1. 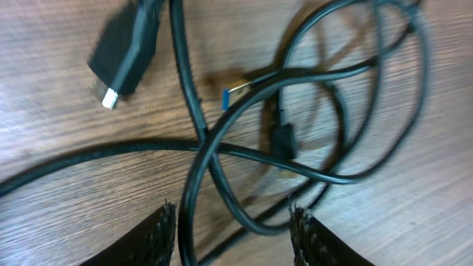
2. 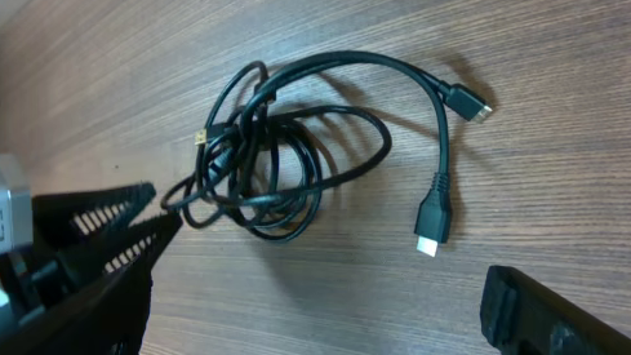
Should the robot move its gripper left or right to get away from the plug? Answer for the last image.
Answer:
Left
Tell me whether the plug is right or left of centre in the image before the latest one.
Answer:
Left
